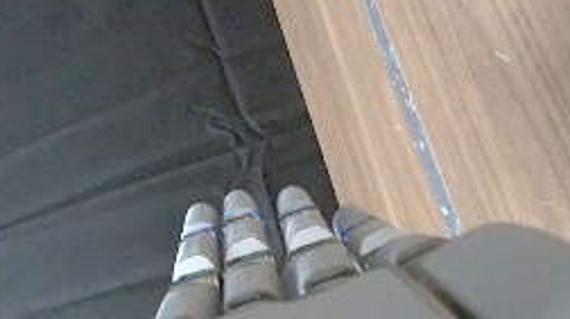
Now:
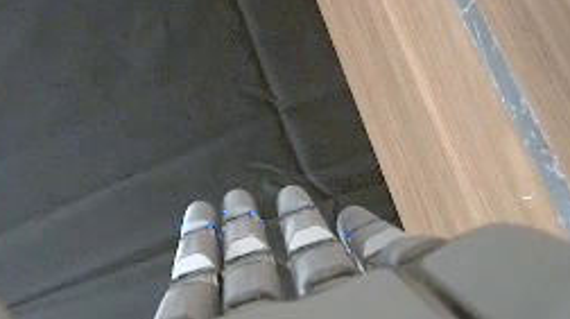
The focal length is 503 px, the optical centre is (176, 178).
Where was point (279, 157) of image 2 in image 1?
[220, 101]
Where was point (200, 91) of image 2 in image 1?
[149, 39]
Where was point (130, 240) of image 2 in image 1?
[85, 177]
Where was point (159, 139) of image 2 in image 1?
[111, 84]
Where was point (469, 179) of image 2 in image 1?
[363, 117]
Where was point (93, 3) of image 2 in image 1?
out of view
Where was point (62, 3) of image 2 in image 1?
out of view
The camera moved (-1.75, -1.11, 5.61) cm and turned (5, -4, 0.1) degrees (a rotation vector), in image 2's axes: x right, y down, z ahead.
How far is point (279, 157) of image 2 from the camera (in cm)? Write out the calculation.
Match in image 1: (220, 101)
Lens distortion: small, but non-square pixels can throw off triangulation
Depth by eye ≈ 54.4 cm
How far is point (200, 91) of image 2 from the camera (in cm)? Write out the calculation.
Match in image 1: (149, 39)
Lens distortion: small, but non-square pixels can throw off triangulation
Depth by eye ≈ 59.2 cm
